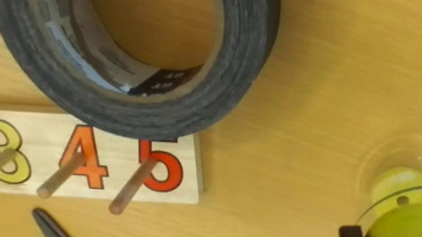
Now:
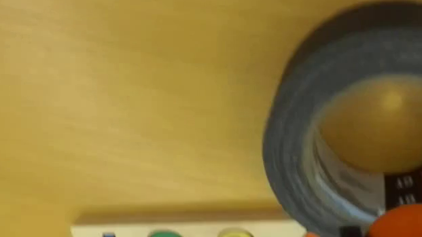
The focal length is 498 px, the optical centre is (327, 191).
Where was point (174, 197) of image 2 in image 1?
out of view
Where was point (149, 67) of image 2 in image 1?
out of view
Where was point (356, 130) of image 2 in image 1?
[128, 18]
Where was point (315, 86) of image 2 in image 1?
out of view
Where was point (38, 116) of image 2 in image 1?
out of view
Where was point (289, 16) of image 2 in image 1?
out of view
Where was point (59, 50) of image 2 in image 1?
out of view
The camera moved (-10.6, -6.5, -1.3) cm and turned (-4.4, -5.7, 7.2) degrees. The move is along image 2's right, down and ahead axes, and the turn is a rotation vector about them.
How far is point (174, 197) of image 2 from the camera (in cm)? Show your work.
In image 1: out of view, so can't triangulate
Estimated depth ~ 30.9 cm
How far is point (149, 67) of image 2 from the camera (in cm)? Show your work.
In image 1: out of view, so can't triangulate
Estimated depth ~ 26.0 cm
